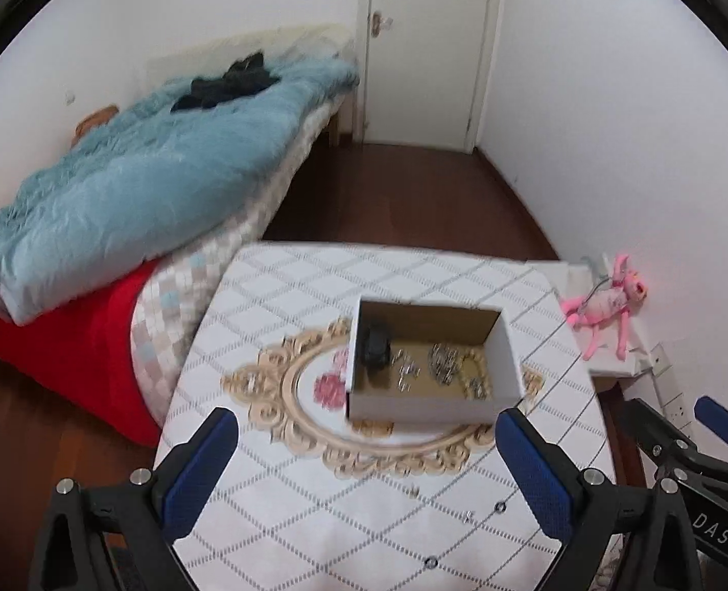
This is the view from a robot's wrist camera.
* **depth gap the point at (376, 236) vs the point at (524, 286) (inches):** 32.5
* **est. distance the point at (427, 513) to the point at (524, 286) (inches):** 15.5
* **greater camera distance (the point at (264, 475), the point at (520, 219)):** point at (520, 219)
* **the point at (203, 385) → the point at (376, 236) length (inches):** 42.2
